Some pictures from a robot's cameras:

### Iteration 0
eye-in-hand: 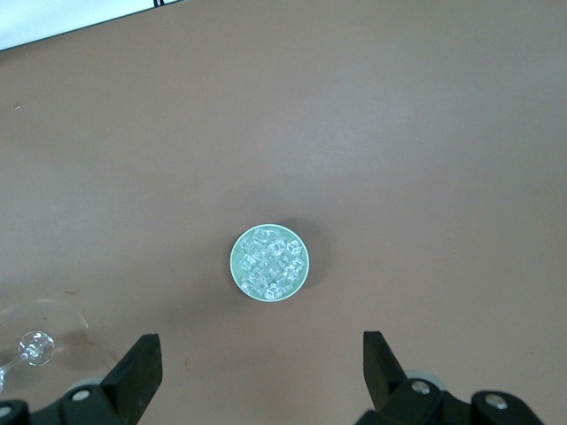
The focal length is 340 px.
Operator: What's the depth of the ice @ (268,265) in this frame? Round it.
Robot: 60 cm
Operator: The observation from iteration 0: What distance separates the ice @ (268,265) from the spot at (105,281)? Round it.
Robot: 32 cm

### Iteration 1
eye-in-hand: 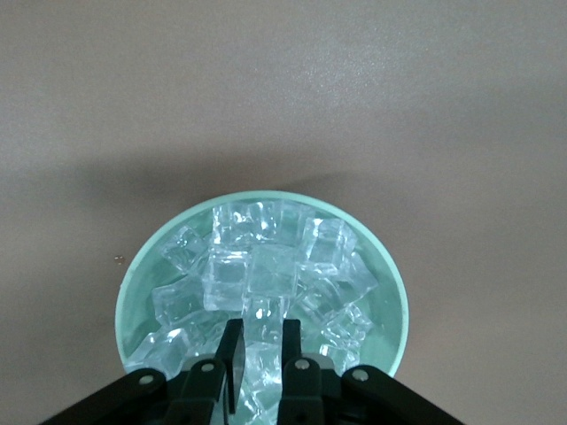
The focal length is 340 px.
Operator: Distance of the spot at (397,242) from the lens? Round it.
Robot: 21 cm

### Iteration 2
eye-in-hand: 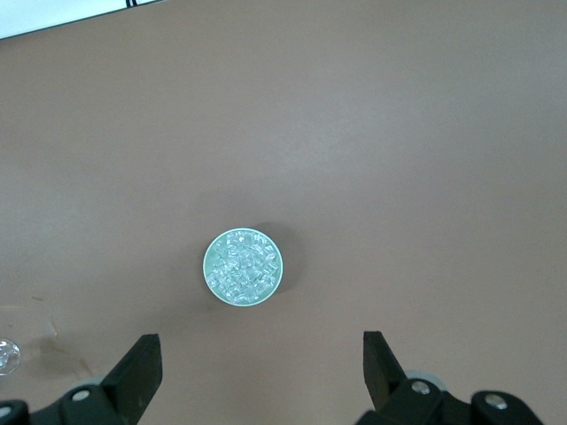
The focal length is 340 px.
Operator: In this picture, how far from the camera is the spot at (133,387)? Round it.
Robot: 12 cm
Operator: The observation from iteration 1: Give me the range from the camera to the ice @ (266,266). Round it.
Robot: 17 cm
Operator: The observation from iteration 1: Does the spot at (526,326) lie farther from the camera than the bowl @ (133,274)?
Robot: yes
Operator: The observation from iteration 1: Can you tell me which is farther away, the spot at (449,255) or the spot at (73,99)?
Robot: the spot at (449,255)
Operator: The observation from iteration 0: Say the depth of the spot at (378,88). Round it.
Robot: 60 cm
